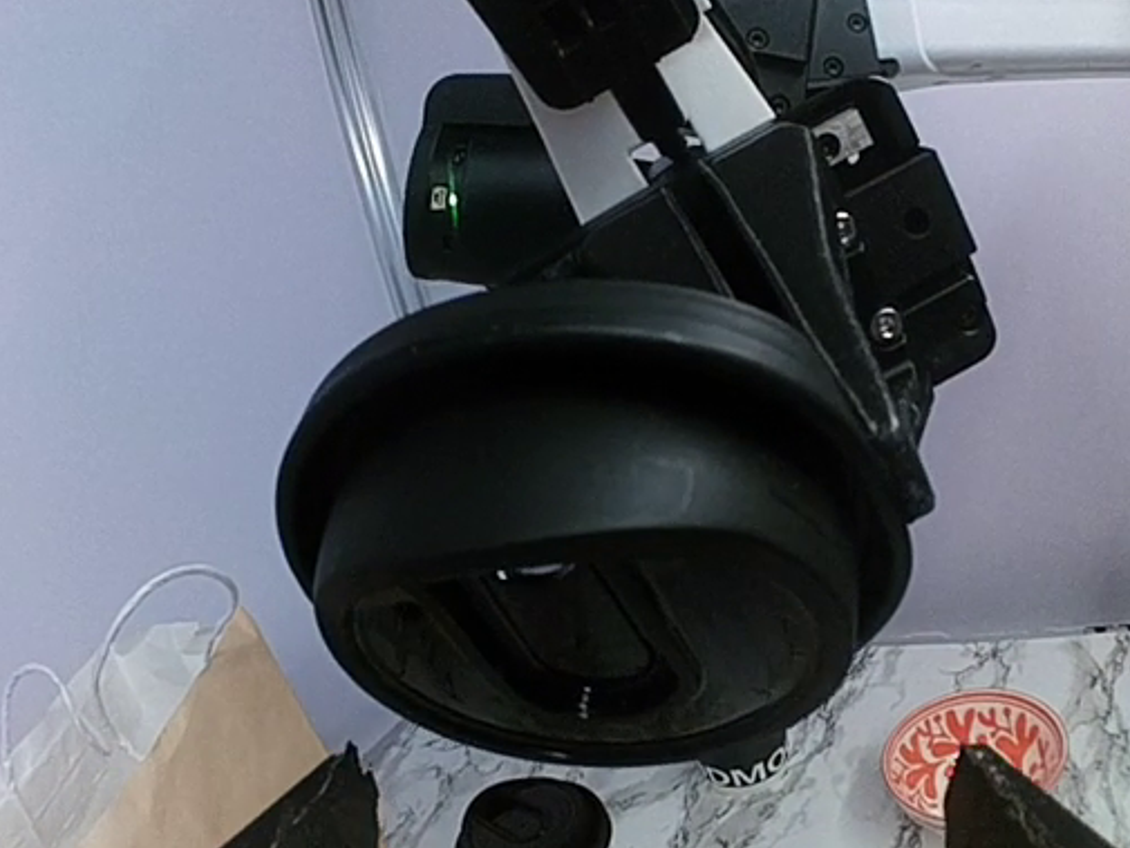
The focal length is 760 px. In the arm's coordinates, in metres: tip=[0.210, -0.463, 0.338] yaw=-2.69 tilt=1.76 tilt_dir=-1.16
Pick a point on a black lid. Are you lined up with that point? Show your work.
Black lid: at (535, 837)
Where the gripper would land if lowered vertically: (659, 800)
Gap right in the picture: about -0.121 m
Gap up in the picture: about 0.207 m, ignoring height (the point only appears below the landing spot because of the viewpoint)
Picture right, in the arm's axes = (cos(yaw), sin(yaw)) = (cos(-2.69), sin(-2.69)) = (-0.900, -0.436)
Picture up, in the arm's axes = (-sin(yaw), cos(yaw)) = (0.436, -0.900)
Move = gap right * picture right + gap up * picture up = -0.121 * (-0.900, -0.436) + 0.207 * (0.436, -0.900) = (0.199, -0.134) m
Target = tip + move = (0.210, -0.463) + (0.199, -0.134) = (0.409, -0.597) m
Length of the move = sqrt(0.199^2 + (-0.134)^2) = 0.240 m
Lined up (within 0.02 m)? 0.240 >= 0.02, so no
